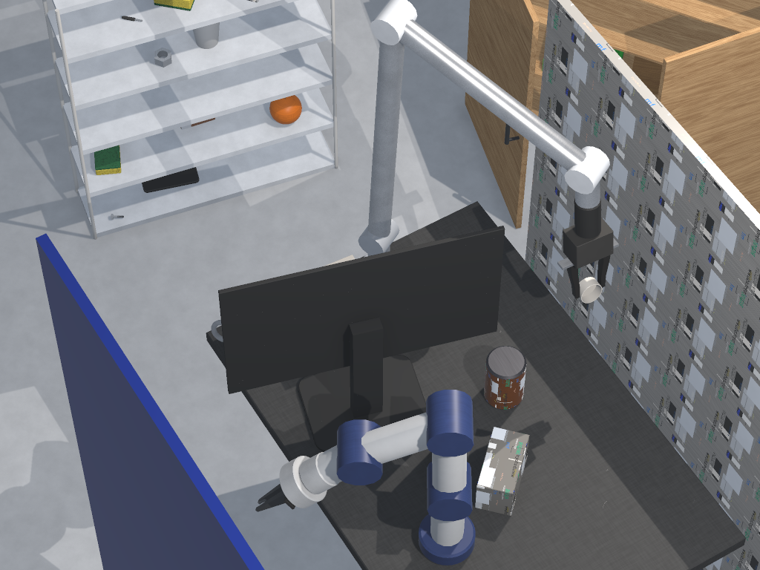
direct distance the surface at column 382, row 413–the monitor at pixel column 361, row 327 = 0.27 metres
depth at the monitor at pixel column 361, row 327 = 3.93 metres
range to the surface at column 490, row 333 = 4.26 metres
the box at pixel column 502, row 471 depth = 3.99 metres
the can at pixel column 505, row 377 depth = 4.08 metres
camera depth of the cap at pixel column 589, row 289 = 4.02 metres
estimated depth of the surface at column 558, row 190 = 4.43 metres
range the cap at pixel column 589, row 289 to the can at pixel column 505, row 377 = 0.23 metres
